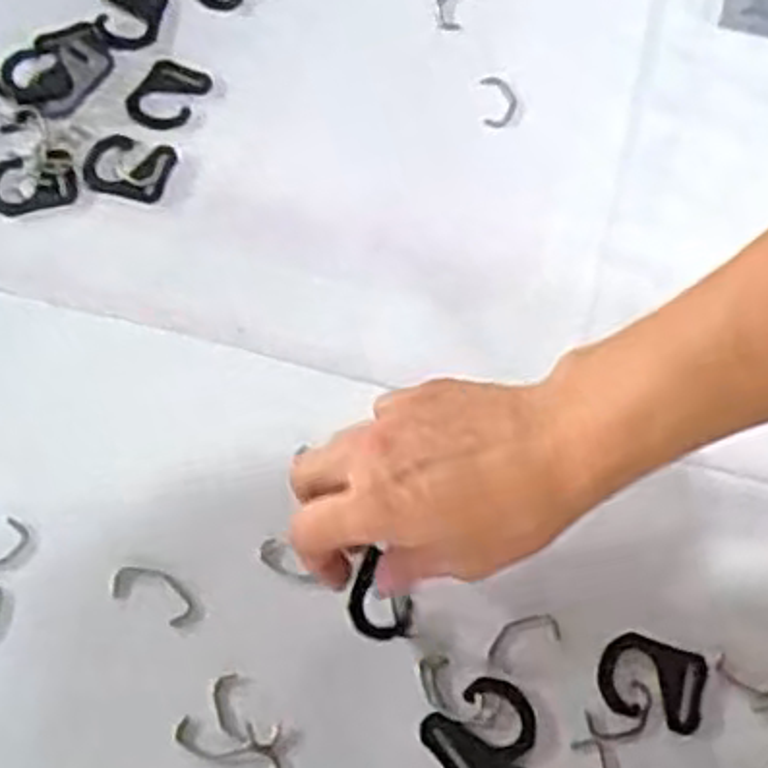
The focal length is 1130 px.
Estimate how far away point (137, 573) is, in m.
0.472
